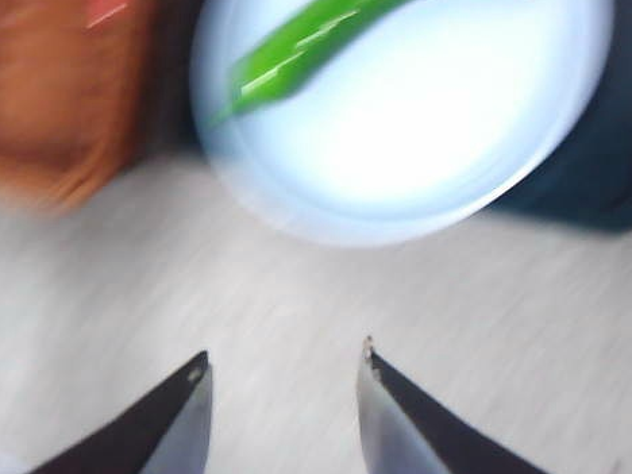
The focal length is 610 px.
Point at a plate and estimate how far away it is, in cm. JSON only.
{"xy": [447, 101], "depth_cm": 30.7}
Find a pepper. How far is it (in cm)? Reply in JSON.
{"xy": [292, 54], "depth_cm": 31.8}
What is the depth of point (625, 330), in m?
0.27
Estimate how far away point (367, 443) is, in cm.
12.1
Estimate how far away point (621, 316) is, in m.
0.27
